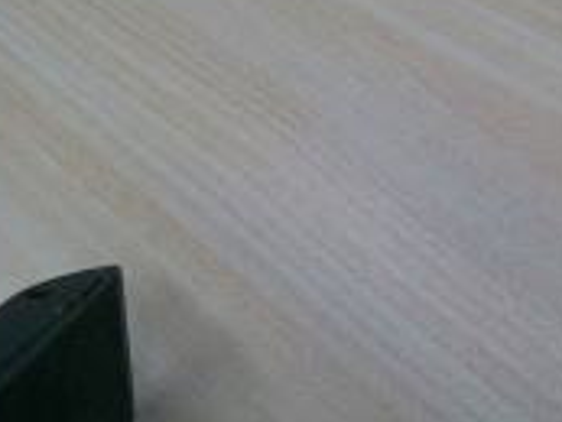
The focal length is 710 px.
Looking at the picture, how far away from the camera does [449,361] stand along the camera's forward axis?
0.098m

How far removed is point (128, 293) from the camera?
0.359ft

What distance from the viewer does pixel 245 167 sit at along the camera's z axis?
4.70 inches

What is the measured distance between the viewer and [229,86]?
128mm

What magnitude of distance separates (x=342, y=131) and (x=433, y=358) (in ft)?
0.139

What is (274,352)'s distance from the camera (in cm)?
10.2

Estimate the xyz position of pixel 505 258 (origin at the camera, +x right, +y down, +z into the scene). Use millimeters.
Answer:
(35, 7, 105)

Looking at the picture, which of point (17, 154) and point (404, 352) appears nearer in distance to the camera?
point (404, 352)

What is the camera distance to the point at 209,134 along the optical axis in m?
0.123

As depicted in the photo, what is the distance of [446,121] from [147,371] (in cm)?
6.3

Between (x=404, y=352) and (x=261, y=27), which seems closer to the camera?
(x=404, y=352)

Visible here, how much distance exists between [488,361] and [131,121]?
7.2 centimetres

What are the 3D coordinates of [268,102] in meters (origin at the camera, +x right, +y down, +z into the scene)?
(-0.002, -0.019, 0.125)

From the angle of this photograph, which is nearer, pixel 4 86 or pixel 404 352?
pixel 404 352

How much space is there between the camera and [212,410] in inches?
3.91

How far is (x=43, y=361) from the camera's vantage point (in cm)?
6.6

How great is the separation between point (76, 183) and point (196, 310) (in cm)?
3.2

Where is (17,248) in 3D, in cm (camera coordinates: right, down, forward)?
(-4.0, 0.6, 11.7)

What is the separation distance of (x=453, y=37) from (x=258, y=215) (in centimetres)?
5.0

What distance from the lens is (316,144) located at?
12.0 centimetres

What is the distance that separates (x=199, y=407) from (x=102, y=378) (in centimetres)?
2.6
